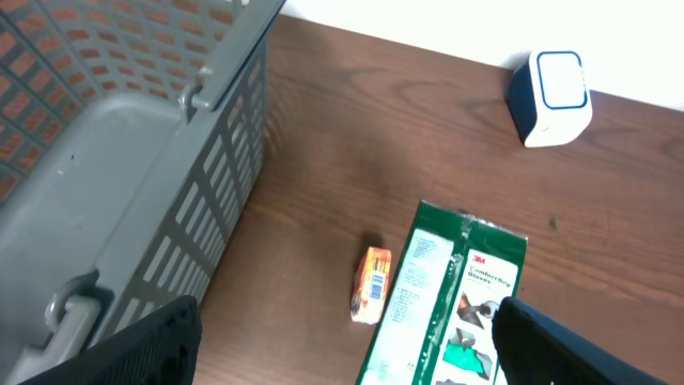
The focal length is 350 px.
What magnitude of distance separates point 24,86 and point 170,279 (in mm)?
295

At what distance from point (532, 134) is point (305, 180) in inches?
12.94

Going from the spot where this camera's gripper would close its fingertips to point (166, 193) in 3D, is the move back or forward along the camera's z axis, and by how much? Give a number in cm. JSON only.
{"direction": "forward", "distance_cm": 7.7}

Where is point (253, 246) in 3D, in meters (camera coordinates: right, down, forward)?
(-0.107, 0.065, 0.416)

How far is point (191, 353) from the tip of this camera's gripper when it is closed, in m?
0.04

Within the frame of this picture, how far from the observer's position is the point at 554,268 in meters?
0.45

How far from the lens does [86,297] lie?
0.14 m

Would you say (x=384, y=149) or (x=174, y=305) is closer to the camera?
(x=174, y=305)

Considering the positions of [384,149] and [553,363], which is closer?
[553,363]

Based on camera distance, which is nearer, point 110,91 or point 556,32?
point 110,91

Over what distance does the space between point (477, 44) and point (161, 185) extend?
0.55m

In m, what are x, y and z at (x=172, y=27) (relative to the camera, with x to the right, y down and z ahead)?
(-0.167, -0.161, 0.336)

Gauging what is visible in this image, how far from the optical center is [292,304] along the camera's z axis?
0.39 metres

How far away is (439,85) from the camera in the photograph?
0.55 m

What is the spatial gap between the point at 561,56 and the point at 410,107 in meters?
0.22

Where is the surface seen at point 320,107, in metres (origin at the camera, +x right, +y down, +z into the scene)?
(-0.034, -0.124, 0.508)

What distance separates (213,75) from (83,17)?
0.879 feet

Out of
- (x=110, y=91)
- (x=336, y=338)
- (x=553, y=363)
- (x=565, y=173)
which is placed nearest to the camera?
(x=553, y=363)

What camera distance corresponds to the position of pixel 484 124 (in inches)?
20.80

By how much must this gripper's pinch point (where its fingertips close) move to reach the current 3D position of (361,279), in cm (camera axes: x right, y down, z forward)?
(2.1, 6.0, 27.6)

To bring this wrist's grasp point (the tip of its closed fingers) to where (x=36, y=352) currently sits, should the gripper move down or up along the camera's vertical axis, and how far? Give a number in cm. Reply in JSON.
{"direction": "down", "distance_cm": 2.9}

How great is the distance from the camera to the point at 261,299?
15.45 inches

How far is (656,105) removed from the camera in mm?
587

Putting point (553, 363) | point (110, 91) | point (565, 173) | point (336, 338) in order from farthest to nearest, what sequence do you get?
point (565, 173) > point (110, 91) > point (336, 338) > point (553, 363)

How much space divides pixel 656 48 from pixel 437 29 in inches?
12.42

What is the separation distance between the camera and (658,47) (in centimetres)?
50.0

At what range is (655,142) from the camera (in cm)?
55.3
